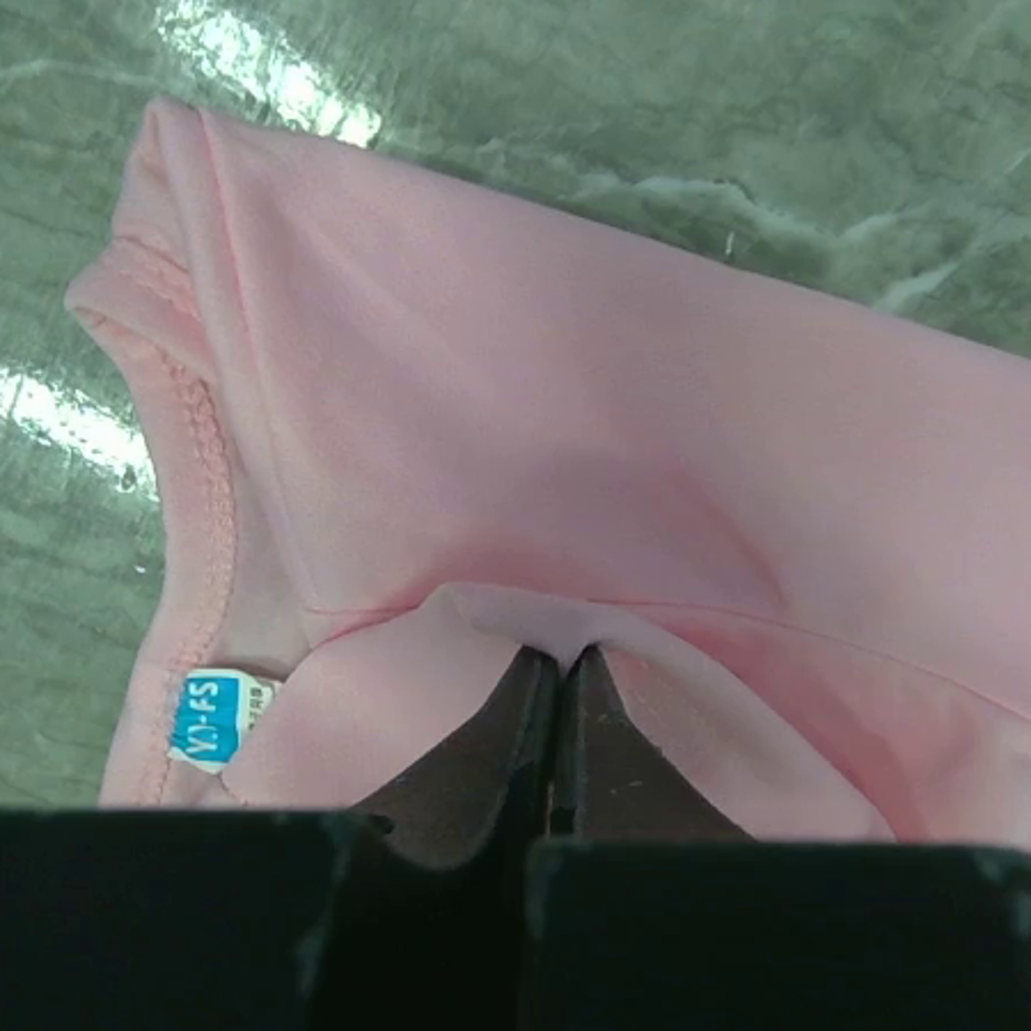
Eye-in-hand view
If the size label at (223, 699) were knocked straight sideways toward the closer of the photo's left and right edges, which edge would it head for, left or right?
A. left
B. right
A

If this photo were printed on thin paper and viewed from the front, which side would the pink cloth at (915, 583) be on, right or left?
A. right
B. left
A

